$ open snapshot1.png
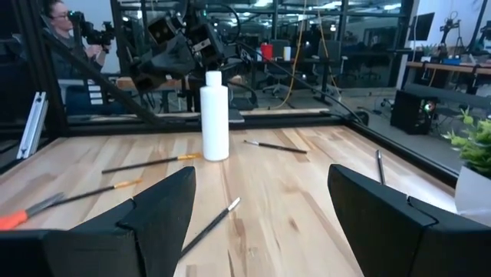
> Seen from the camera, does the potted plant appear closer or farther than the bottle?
closer
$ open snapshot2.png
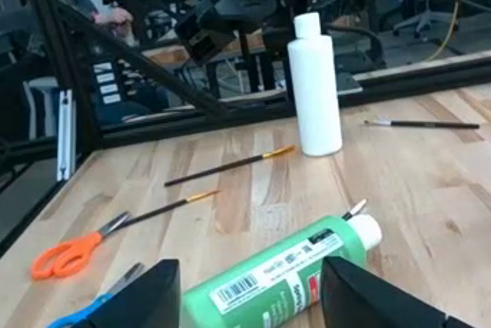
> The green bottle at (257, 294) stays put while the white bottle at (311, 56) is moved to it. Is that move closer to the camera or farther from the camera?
closer
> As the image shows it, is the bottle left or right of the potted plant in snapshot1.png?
left
